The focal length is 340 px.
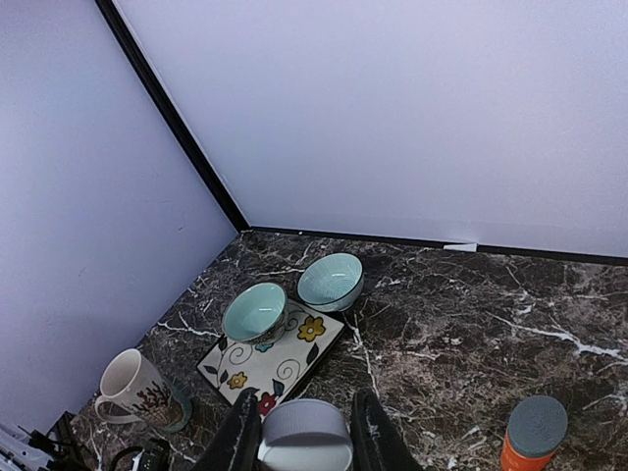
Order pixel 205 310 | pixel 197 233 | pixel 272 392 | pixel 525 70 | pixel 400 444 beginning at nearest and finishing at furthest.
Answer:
1. pixel 400 444
2. pixel 525 70
3. pixel 272 392
4. pixel 205 310
5. pixel 197 233

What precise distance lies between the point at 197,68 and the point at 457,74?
0.527 meters

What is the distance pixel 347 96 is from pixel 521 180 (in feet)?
0.959

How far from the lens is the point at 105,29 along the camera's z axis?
0.635 m

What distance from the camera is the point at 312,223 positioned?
2.573ft

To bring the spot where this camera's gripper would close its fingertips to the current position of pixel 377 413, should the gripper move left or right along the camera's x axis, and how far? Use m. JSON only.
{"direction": "right", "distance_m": 0.018}

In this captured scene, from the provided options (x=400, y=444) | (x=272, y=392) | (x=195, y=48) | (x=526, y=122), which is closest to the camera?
(x=400, y=444)

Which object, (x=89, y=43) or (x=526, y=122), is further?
(x=89, y=43)

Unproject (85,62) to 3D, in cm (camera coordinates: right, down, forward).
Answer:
(-52.9, -42.1, 61.9)

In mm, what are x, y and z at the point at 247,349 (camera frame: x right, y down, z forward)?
(-97, 194, 547)

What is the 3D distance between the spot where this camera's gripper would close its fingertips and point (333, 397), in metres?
0.368

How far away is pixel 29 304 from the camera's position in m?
0.577

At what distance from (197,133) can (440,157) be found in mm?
605

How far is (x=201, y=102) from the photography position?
0.712 m

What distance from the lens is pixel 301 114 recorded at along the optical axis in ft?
1.890

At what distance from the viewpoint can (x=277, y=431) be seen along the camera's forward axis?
8.1 centimetres

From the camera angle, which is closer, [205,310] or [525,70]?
[525,70]

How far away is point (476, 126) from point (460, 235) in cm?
20.8

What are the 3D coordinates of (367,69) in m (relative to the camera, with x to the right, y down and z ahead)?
(0.091, -0.243, 0.443)

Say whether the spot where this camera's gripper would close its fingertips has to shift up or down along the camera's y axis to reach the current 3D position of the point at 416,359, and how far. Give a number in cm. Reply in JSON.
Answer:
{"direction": "down", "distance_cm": 11.2}

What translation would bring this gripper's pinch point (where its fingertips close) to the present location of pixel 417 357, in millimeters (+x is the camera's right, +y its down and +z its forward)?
(150, 109, 317)

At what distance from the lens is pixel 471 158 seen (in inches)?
17.32

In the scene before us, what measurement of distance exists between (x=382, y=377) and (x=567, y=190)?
36.7 centimetres

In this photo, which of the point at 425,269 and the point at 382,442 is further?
the point at 425,269

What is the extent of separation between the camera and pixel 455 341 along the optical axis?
0.400 metres

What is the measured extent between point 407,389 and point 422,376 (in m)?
0.025

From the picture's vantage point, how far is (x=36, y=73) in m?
0.536
